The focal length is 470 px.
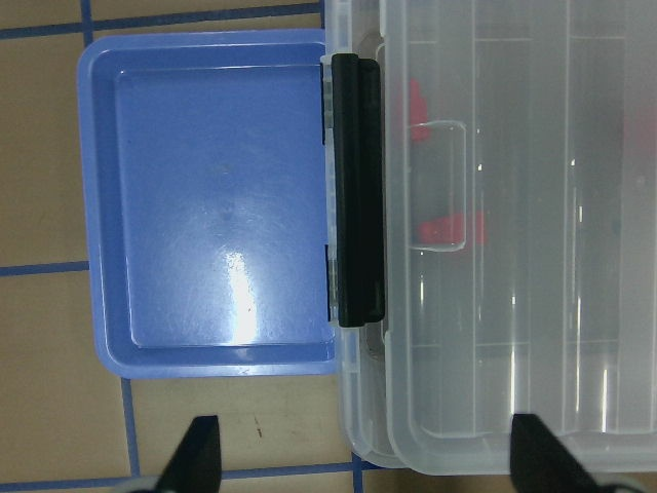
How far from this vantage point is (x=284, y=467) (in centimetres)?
50.7

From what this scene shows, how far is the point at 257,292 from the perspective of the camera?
491 millimetres

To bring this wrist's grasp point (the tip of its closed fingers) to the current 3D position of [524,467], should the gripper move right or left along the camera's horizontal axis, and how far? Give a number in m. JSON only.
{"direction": "right", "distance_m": 0.043}

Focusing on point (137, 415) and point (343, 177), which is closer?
point (343, 177)

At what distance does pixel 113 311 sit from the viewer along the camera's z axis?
47.6cm

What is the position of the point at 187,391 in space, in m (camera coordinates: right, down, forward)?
(-0.153, 0.154, 0.500)

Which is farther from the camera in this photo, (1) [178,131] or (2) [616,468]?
(1) [178,131]

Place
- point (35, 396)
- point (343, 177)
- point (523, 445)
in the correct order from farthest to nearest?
point (35, 396) → point (343, 177) → point (523, 445)

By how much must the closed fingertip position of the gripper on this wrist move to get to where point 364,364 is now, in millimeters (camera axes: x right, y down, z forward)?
(10, 23, 168)

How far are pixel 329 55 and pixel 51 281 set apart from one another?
0.378 m

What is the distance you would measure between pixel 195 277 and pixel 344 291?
0.230 m

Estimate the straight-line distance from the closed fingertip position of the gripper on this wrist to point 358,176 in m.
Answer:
0.184

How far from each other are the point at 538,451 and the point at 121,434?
0.494 metres

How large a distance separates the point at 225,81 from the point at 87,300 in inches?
10.47

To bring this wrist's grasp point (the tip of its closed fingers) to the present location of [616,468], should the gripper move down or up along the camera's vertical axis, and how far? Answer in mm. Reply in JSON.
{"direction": "down", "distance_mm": 96}

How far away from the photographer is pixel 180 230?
19.14 inches

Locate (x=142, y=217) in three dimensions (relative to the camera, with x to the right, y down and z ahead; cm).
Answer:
(-19.5, -2.9, 48.5)

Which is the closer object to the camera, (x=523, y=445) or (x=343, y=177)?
(x=523, y=445)

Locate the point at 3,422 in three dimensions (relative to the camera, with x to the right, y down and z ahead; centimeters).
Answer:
(-35.3, 19.0, 50.6)

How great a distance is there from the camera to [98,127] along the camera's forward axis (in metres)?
0.460

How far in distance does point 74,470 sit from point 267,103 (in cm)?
44.2

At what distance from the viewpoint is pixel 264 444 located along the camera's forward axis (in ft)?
1.657

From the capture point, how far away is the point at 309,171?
0.481 meters

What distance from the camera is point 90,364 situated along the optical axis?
499mm

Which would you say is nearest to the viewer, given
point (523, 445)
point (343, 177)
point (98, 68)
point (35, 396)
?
point (523, 445)

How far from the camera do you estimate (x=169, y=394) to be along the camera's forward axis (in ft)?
1.643

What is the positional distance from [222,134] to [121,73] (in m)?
0.115
